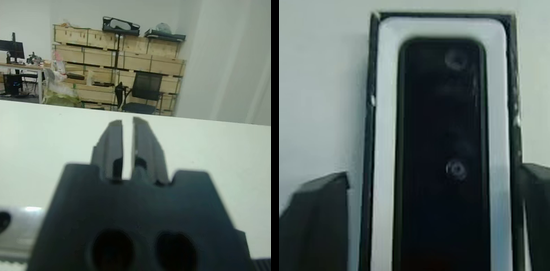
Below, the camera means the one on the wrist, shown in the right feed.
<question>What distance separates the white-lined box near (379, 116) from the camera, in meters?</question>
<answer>I'd say 0.13 m.</answer>
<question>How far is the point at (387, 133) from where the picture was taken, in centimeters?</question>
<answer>I'd estimate 13 cm.</answer>
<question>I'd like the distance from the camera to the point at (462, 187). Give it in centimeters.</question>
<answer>I'd estimate 12 cm.</answer>
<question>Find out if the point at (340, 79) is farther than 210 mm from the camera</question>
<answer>no</answer>
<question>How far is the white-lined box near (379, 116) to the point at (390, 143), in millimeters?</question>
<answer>Straight line: 9 mm.</answer>
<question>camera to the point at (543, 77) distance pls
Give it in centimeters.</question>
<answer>It's 16 cm away.</answer>
